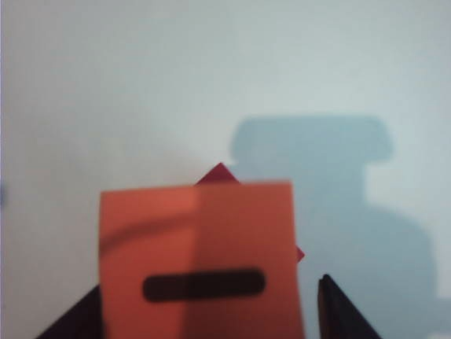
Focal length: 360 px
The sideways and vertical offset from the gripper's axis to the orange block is 0.01 metres left and 0.01 metres up.
